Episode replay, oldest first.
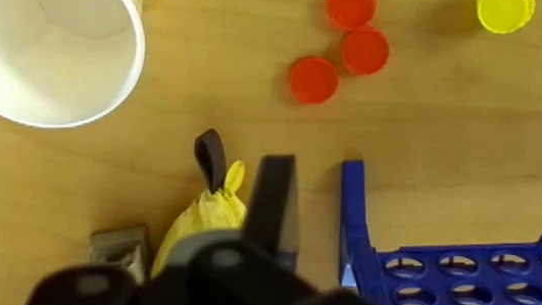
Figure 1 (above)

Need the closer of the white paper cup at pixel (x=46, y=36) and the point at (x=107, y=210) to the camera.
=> It looks like the white paper cup at pixel (x=46, y=36) is nearer.
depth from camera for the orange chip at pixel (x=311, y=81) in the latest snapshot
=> Looks like 48.5 cm.
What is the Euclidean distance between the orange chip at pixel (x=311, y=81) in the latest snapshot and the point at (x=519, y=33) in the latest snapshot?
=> It comes to 14.0 cm.
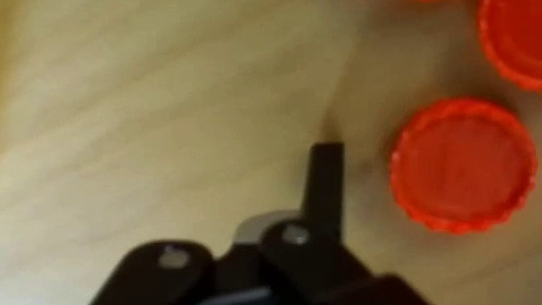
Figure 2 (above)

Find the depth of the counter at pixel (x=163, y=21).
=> The counter at pixel (x=163, y=21) sits about 15.3 cm away.
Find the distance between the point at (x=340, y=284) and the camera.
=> It's roughly 10.5 cm from the lens.
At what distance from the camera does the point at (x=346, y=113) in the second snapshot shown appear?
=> It's about 15.9 cm away.
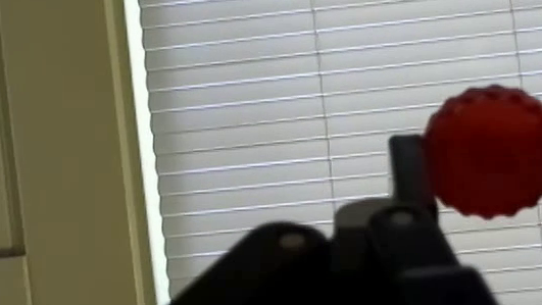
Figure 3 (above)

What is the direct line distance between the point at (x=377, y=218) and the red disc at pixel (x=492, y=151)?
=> Straight line: 4.1 cm.
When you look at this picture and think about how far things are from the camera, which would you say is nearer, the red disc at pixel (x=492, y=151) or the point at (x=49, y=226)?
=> The red disc at pixel (x=492, y=151) is closest.
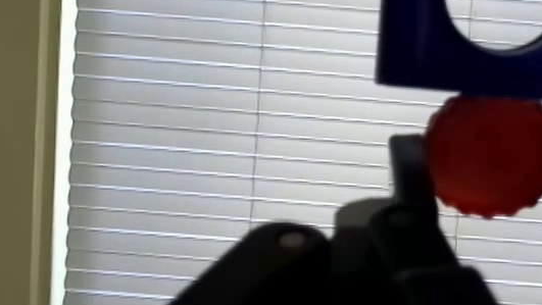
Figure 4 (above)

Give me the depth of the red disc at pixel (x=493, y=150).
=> Roughly 15.3 cm.
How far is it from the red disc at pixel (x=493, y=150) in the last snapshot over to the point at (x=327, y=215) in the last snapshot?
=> 60.9 cm or so.
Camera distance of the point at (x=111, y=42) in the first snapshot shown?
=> I'd estimate 46.7 cm.
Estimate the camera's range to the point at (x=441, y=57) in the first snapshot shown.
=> Its depth is about 48.1 cm.
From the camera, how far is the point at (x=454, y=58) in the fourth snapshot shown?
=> Around 15.1 cm.
